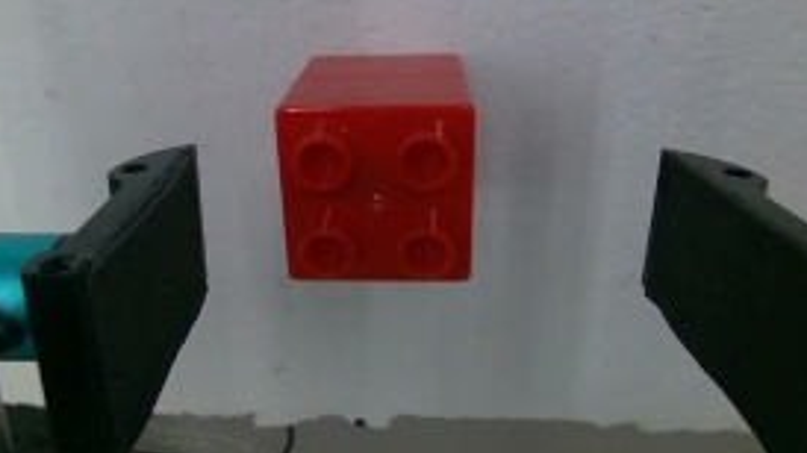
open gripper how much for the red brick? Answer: About 1.2 inches
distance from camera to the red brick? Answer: About 4.0 inches
